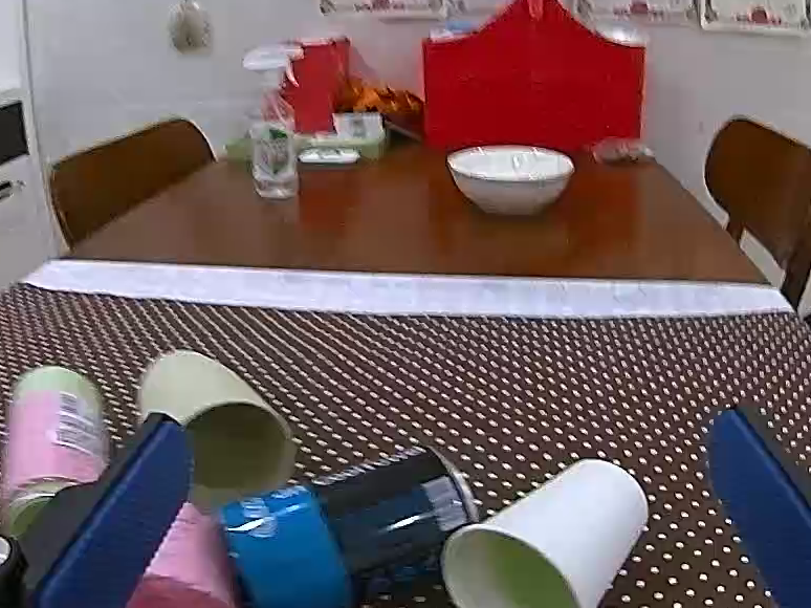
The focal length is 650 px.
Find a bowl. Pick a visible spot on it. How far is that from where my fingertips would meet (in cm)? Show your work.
Where the fingertips would meet: at (454, 412), depth: about 12.9 cm
Bowl: at (495, 193), depth: about 82.9 cm
Forward = object depth - fingertip depth = 82.9 - 12.9 = 70.0 cm
Right of the fingertips: about 5.8 cm
Down from the fingertips: about -8.8 cm
Straight-line distance = sqrt(forward^2 + right^2 + down^2) = sqrt(70.0^2 + 5.8^2 + (-8.8)^2) = 70.8 cm
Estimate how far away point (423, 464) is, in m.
0.295
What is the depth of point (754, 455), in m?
0.094
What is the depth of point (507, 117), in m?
1.192
